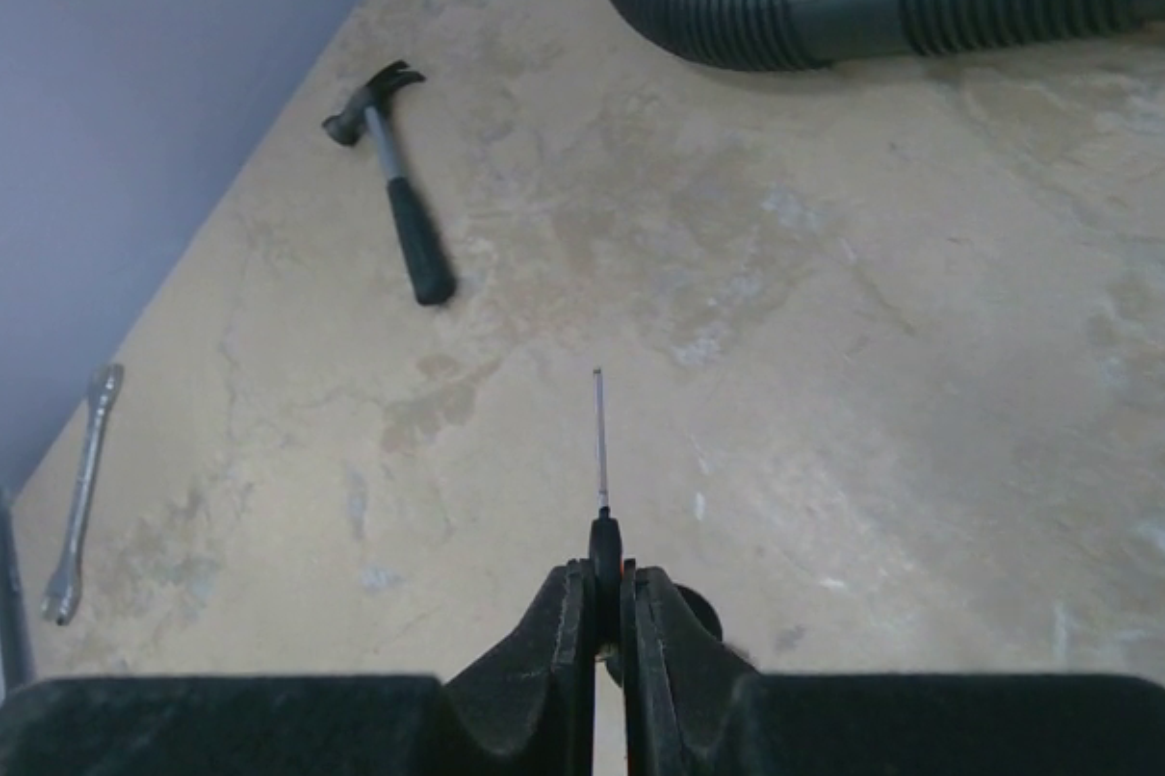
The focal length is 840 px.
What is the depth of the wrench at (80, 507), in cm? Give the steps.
Real size ≈ 16.9 cm
Endpoints: (57, 622), (111, 364)
Size in pixels = √((111 − 57)² + (622 − 364)²) = 264 px
Distance from the camera = focal length × real size / size in pixels = 840 × 16.9 / 264 = 53.8 cm
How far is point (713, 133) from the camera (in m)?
0.33
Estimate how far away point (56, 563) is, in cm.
53.1
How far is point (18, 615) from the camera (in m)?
0.54
